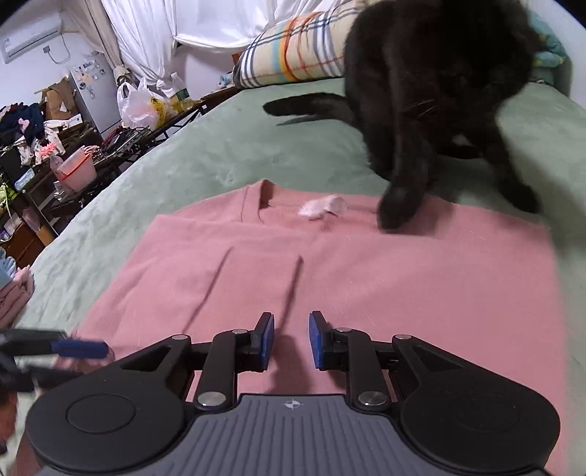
Between the pale label near (x=322, y=207) and the pink shirt near (x=366, y=285), what's closest to the camera? The pink shirt
Give me the direct distance from the pale label near (x=322, y=207) to the pink shirt near (x=366, y=285). (in cm) Don't use digits. Nine centimetres
Estimate the true distance between pixel (x=234, y=300) and pixel (x=485, y=269). (in cm) Don't use digits. Eighteen centimetres
Depth estimate for pixel (x=516, y=318), please. (in cm) Don't use digits. Twelve centimetres
Can you tell how far pixel (x=98, y=124) is from the camera? (in cm) Don't use digits. One hundred eighty-five centimetres
I'm trying to tell which is farther from the camera, pixel (x=422, y=303) or pixel (x=232, y=55). Pixel (x=232, y=55)
distance camera pixel (x=485, y=269)
(in cm) Don't use digits. Fifteen centimetres
